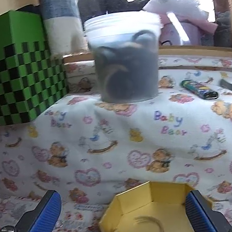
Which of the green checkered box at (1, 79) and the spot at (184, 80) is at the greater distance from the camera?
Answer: The farther one is the spot at (184, 80).
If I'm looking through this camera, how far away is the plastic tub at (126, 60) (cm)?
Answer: Somewhere near 20.4 cm.
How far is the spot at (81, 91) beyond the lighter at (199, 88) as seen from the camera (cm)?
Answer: 9.2 cm, approximately.
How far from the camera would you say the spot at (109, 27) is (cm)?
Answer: It's 18.8 cm away.
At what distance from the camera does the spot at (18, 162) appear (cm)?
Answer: Roughly 25.3 cm from the viewpoint.
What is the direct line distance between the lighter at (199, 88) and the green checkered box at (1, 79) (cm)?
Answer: It comes to 23.9 cm.
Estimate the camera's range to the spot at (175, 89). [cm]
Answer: Close to 25.9 cm.
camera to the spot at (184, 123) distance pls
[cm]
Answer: It's roughly 19.3 cm from the lens.
